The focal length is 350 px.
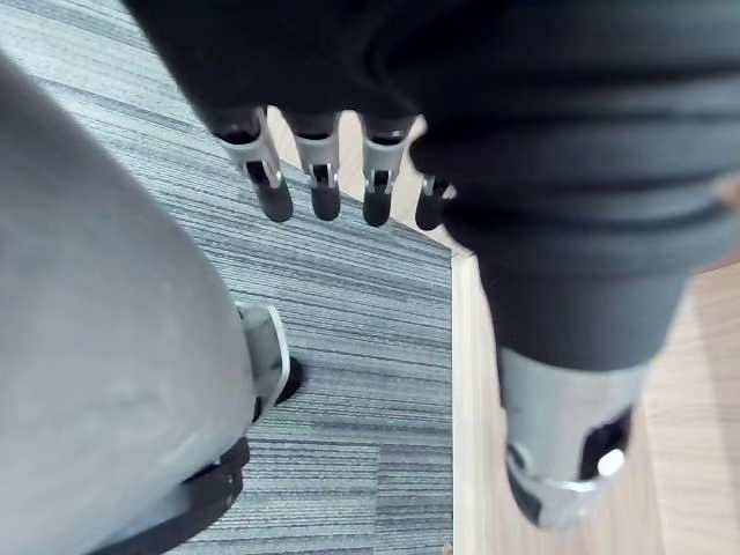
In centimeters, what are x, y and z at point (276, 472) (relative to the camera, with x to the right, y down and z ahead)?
(-12.3, 22.2, 41.9)

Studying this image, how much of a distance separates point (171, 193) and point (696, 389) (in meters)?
0.81

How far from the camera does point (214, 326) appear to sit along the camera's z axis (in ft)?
0.29

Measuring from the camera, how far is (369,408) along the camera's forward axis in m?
0.48

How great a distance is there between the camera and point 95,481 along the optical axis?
0.06m

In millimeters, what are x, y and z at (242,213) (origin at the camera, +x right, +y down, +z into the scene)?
(-194, -105, 495)

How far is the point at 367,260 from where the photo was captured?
21.67 inches

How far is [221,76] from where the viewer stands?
2.54 inches

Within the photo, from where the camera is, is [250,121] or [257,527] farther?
[257,527]

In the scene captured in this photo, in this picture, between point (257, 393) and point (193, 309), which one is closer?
point (193, 309)

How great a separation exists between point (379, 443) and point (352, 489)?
0.214 feet

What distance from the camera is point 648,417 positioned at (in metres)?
0.58

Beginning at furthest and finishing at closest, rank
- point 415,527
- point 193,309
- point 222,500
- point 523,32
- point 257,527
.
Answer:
point 415,527
point 257,527
point 222,500
point 193,309
point 523,32

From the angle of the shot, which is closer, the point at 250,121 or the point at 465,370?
the point at 250,121

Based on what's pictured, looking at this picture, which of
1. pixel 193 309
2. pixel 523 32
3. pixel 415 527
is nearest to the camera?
pixel 523 32

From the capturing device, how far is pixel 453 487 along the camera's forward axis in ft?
1.65

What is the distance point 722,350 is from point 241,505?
686mm

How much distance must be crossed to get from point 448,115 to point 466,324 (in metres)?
0.53

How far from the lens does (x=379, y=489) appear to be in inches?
18.13

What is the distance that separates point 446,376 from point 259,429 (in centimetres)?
28.3

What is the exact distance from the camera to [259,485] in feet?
1.34

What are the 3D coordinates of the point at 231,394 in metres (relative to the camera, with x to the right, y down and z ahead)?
(-0.042, 0.030, 0.098)

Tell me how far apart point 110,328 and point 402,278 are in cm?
51.7
